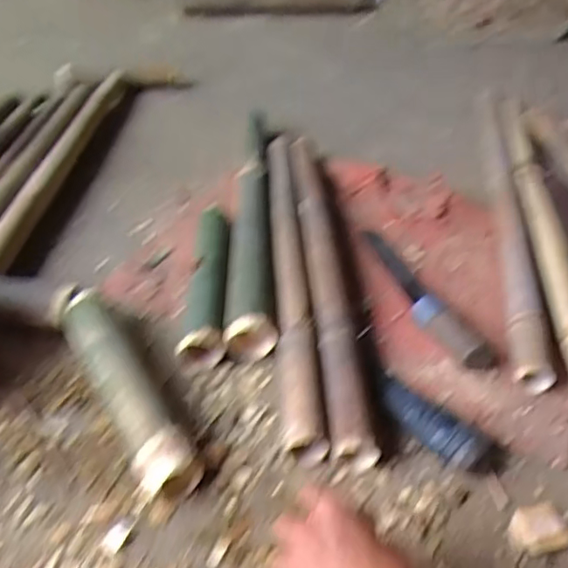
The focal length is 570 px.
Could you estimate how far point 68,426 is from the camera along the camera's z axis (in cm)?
57.2

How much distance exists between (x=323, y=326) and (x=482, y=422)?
19.0cm

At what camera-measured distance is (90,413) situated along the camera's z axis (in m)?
0.580

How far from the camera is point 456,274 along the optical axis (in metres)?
0.750

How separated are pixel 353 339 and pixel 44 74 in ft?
5.256

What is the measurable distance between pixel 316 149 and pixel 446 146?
0.827ft

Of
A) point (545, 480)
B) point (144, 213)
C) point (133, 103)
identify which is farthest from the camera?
point (133, 103)

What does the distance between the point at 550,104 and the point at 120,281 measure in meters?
0.912

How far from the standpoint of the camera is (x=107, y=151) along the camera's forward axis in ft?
3.516

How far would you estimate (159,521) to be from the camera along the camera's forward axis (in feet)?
1.633

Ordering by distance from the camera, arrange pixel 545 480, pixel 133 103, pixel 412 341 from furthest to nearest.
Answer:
pixel 133 103
pixel 412 341
pixel 545 480

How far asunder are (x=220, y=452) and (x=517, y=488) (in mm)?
279

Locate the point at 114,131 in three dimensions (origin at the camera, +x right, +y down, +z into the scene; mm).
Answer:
(-342, -307, 1146)

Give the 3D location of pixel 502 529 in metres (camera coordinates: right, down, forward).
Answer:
(0.191, 0.214, 0.497)

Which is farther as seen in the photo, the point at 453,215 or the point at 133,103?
the point at 133,103

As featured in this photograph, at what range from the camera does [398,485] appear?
527 millimetres

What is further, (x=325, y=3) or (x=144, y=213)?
(x=325, y=3)

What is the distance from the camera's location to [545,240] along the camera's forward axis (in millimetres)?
756

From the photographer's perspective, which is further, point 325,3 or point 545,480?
point 325,3

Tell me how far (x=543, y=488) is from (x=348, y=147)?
0.740 m

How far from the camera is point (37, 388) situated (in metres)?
0.614

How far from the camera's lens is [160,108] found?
4.368 feet

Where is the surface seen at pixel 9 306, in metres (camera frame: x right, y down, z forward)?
(-0.308, 0.025, 0.637)
